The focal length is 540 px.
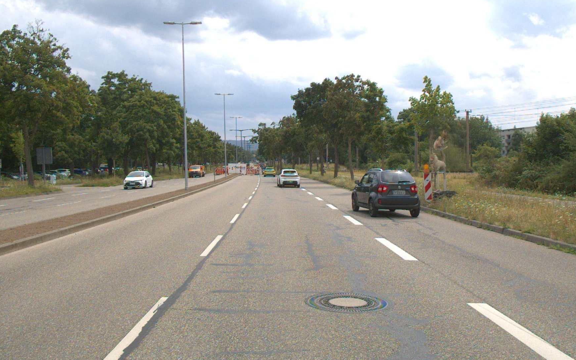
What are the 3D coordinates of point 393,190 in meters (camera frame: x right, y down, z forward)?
(3.39, 0.32, 17.25)

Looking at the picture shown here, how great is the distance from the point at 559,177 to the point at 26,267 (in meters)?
39.3

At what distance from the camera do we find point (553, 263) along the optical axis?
9364 mm

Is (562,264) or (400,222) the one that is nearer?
(562,264)

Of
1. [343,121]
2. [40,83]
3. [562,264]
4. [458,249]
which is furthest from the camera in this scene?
[343,121]

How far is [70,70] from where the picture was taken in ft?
135

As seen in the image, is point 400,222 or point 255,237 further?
point 400,222

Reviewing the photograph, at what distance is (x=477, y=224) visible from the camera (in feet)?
51.2

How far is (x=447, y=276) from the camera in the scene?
8.16m

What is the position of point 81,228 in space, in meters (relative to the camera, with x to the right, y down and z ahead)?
(-5.01, 1.11, 13.09)

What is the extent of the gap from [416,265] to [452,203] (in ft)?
35.2

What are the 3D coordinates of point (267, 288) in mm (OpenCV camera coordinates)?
(-277, 1384, 7223)

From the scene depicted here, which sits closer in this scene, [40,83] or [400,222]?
[400,222]

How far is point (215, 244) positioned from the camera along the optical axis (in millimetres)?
11219

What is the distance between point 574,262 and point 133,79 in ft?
243

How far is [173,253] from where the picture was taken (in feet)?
33.0

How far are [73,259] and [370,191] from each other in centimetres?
1027

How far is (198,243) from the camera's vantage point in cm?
1135

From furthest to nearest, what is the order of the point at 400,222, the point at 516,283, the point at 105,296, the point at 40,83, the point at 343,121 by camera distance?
the point at 343,121, the point at 40,83, the point at 400,222, the point at 516,283, the point at 105,296

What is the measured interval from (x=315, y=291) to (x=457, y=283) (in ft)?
6.97

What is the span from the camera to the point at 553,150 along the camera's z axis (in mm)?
43759

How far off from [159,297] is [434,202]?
52.4 ft

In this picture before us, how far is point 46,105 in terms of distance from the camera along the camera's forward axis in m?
40.0
